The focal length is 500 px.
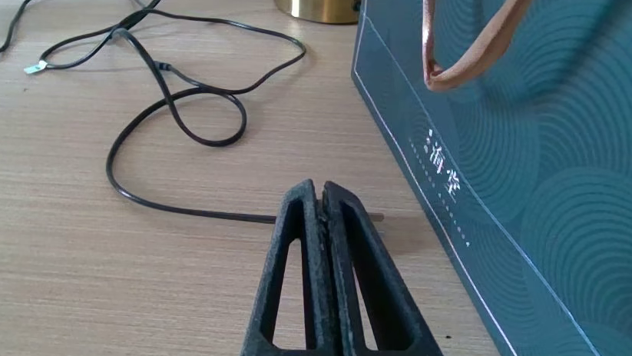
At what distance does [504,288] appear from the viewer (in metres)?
0.251

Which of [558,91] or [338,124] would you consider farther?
[338,124]

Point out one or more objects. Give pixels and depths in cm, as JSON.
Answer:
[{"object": "teal paper bag", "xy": [591, 166], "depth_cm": 18.5}]

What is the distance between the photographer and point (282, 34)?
495 mm

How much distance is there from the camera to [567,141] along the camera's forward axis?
0.640ft

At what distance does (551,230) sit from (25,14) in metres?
0.532

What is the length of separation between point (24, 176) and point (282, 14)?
310 millimetres

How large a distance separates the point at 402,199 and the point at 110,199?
0.196 m

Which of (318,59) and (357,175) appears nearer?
(357,175)

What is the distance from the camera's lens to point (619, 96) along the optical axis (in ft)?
0.557

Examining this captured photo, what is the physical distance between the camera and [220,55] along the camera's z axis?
46.3 cm

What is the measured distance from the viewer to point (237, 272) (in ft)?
0.925

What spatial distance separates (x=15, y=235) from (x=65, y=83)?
6.78 inches

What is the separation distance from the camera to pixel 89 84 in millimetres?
417

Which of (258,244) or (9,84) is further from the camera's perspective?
(9,84)

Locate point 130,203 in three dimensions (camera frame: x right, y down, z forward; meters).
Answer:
(-0.122, 0.017, 0.317)

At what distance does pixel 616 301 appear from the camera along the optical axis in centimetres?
18.2

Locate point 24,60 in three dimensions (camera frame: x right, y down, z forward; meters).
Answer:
(-0.267, -0.108, 0.441)
